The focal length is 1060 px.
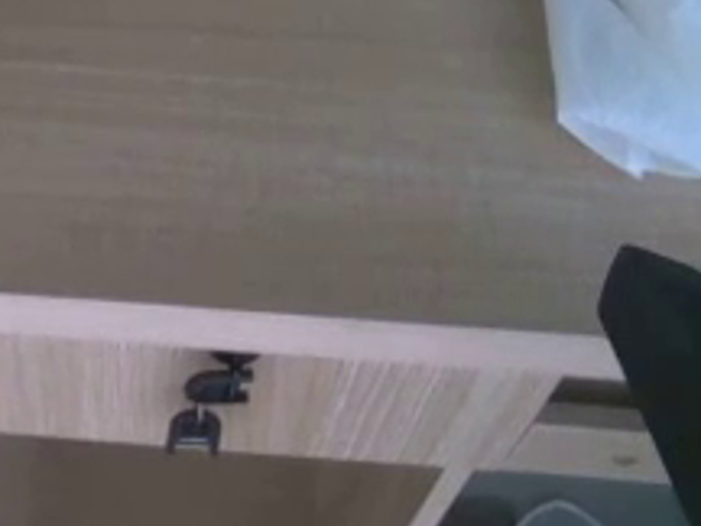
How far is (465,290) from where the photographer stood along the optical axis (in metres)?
0.439

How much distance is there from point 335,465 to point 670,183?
454mm

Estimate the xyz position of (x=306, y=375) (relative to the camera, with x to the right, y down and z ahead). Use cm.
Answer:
(-2.1, 4.9, 47.2)

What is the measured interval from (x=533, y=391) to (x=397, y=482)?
0.217 m

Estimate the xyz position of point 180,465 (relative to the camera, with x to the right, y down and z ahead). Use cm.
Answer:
(-15.8, 18.9, 99.4)

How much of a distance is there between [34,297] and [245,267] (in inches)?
3.24

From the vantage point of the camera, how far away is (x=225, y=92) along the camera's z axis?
0.483m

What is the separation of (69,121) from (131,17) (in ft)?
0.237

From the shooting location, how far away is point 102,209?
430 mm

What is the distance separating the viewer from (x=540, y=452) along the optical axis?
546 millimetres

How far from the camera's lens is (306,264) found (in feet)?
1.418

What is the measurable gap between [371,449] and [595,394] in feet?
0.332

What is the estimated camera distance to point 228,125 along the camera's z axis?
1.545 feet

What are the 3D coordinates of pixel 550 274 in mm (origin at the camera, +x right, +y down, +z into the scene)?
(73, 6, 452)

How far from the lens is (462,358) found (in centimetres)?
44.1

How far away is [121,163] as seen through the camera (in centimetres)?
44.6

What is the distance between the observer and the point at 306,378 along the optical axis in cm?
47.5
